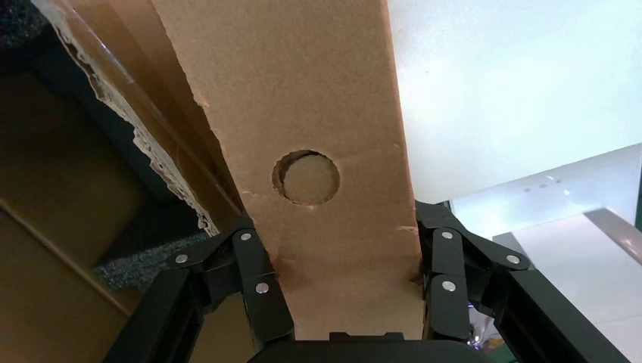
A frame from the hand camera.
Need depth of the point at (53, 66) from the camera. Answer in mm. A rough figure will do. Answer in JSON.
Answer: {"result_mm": 338}
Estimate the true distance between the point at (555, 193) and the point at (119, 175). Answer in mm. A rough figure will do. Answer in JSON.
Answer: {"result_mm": 947}
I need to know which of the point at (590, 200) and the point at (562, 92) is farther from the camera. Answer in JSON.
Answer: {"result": "point at (590, 200)"}
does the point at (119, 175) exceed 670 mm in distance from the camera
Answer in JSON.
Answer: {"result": false}
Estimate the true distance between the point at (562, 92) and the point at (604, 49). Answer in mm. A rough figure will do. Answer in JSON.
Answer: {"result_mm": 48}
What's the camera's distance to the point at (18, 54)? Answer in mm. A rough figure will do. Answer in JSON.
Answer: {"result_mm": 313}
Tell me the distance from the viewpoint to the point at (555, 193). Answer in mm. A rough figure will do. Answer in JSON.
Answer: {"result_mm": 829}
